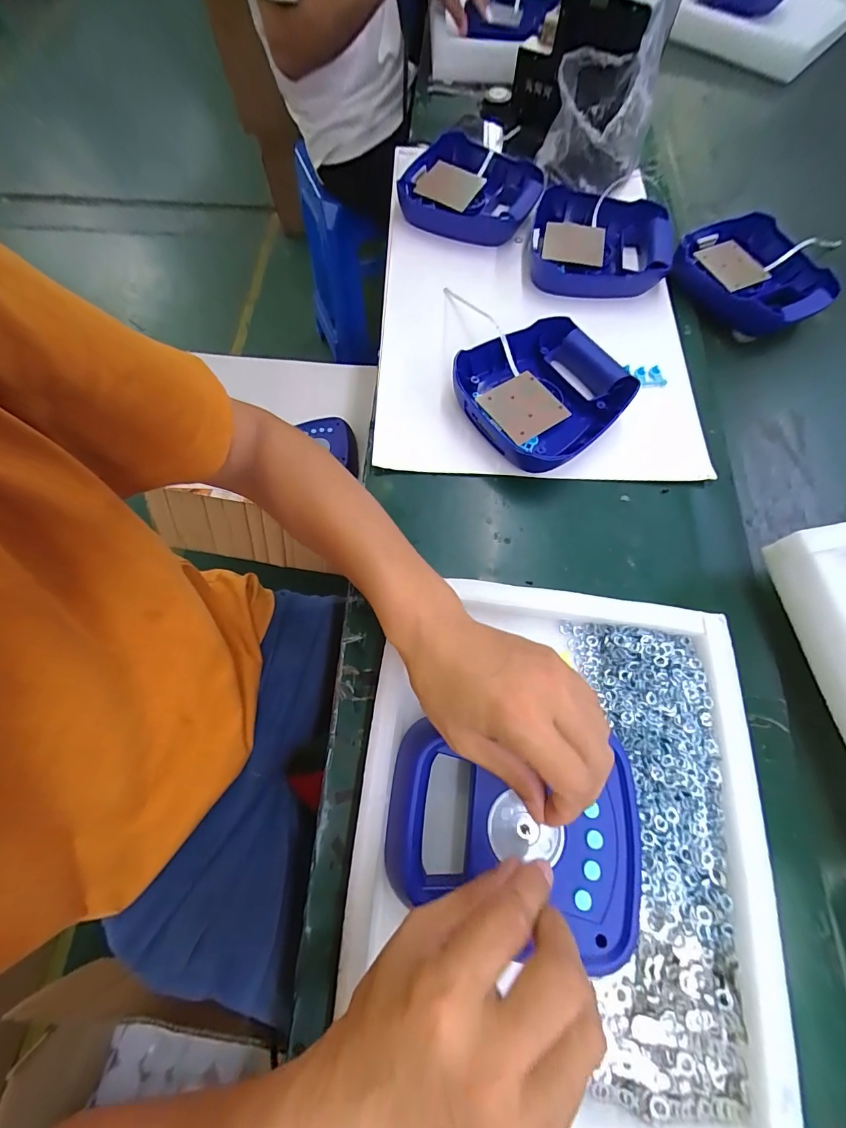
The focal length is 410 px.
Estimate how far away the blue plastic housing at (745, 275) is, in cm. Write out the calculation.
Endpoints: (697, 229), (796, 324)
Actual size ~ 18.6 cm
Size in the image = sqrt((796 - 697)**2 + (324 - 229)**2) = 137 px
Depth = focal length * actual size / size in the image = 410 * 18.6 / 137 = 55.7 cm
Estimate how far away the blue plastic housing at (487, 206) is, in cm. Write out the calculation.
Endpoints: (409, 166), (528, 218)
Actual size ~ 19.2 cm
Size in the image = sqrt((528 - 409)**2 + (218 - 166)**2) = 130 px
Depth = focal length * actual size / size in the image = 410 * 19.2 / 130 = 60.6 cm
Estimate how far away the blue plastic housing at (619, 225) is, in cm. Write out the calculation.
Endpoints: (529, 244), (674, 244)
Actual size ~ 20.4 cm
Size in the image = 674 - 529 = 145 px
Depth = focal length * actual size / size in the image = 410 * 20.4 / 145 = 57.7 cm
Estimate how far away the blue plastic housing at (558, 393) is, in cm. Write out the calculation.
Endpoints: (461, 350), (570, 460)
Actual size ~ 17.8 cm
Size in the image = sqrt((570 - 461)**2 + (460 - 350)**2) = 155 px
Depth = focal length * actual size / size in the image = 410 * 17.8 / 155 = 47.1 cm
